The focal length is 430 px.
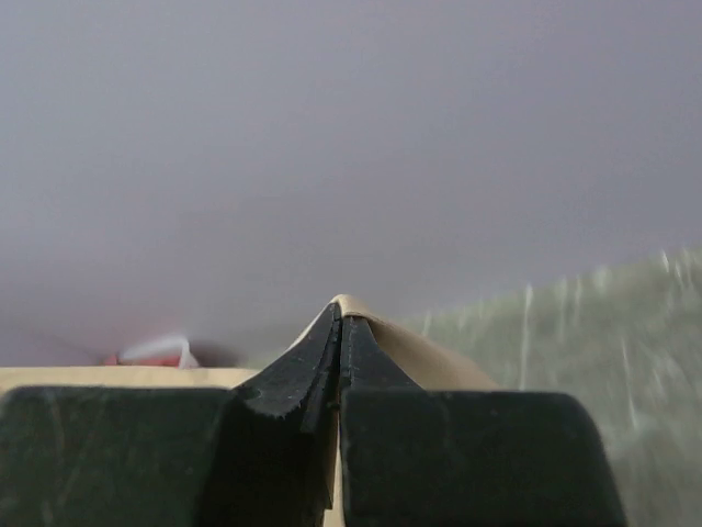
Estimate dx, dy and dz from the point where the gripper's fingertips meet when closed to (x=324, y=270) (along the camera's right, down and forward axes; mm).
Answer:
(-43, -5, 447)

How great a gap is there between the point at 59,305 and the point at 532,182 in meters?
0.748

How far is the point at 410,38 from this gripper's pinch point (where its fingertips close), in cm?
27.4

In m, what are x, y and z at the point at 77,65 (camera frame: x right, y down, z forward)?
(-0.245, -0.170, 0.371)

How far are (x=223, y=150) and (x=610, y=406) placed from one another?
497 millimetres

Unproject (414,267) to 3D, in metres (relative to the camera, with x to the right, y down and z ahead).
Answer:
(0.073, 0.008, 0.581)

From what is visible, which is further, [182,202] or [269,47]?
[182,202]

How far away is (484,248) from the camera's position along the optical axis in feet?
1.787

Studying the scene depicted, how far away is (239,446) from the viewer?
1.52 inches

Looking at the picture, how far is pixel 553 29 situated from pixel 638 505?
0.442 m

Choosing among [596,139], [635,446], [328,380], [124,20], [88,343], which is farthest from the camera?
[88,343]

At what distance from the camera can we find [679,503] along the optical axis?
40.2 centimetres

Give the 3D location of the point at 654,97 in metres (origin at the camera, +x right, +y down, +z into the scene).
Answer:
(0.255, -0.142, 0.369)

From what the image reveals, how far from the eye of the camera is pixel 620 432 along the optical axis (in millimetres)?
455

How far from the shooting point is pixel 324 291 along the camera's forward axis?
639 millimetres

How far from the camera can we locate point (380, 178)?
1.498 feet

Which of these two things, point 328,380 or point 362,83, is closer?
point 328,380

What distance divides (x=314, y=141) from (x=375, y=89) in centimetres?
8.1

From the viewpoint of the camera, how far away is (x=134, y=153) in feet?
1.452

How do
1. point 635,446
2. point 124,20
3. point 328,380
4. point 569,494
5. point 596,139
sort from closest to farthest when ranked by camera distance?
point 569,494 → point 328,380 → point 124,20 → point 596,139 → point 635,446

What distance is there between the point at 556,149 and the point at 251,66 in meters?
0.293

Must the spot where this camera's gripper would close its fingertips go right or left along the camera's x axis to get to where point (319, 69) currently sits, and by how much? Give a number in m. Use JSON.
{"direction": "left", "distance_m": 0.028}

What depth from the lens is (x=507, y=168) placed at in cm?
43.9

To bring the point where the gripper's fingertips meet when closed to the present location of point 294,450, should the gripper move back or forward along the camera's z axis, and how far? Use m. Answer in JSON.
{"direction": "back", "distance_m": 0.099}

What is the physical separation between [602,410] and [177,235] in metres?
0.544

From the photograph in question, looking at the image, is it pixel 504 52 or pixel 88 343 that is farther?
pixel 88 343

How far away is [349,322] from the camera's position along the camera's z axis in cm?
12.3
